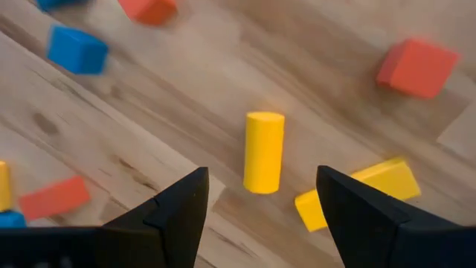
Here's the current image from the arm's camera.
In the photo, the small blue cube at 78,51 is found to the left of the gripper.
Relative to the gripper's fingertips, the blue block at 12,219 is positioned 0.29 m to the left, 0.14 m down and 0.14 m forward.
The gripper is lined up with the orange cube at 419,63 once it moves 0.10 m to the right and 0.04 m up.
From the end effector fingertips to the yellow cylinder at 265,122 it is 0.07 m.
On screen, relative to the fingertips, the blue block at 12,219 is lower.
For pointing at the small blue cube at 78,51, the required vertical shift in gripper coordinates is up.
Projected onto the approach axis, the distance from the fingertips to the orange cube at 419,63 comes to 0.06 m.
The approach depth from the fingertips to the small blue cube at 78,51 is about 0.11 m.
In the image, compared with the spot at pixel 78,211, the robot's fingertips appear higher.
